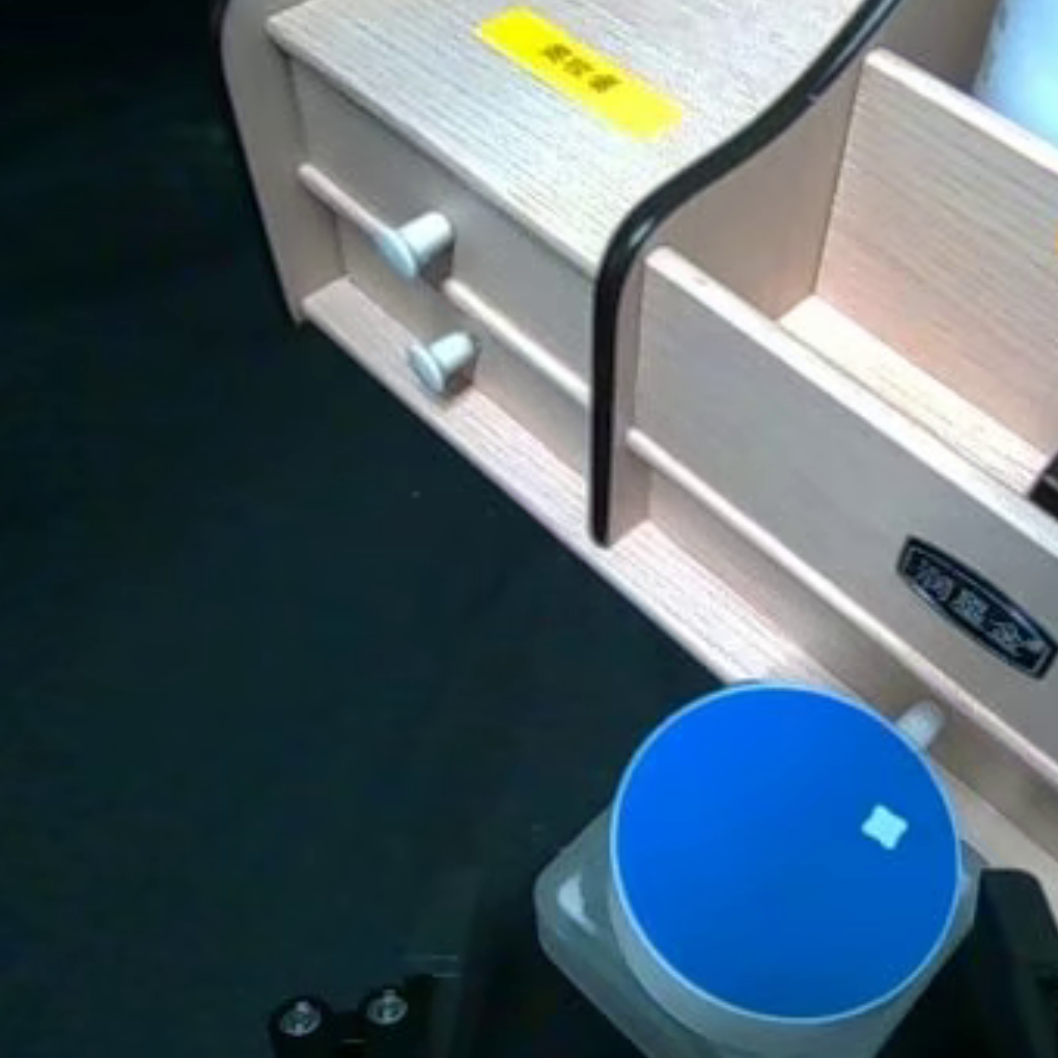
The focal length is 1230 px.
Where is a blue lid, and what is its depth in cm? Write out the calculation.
Position in the image: (788, 872)
Edge pixels: (611, 852), (959, 852)
Apparent size = 959 − 611 = 348 px
Physical size ≈ 5.3 cm
Distance = focal length × physical size / apparent size = 1230 × 5.3 / 348 = 18.7 cm
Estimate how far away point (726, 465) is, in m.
0.23
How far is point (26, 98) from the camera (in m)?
0.36
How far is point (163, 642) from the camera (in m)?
0.26
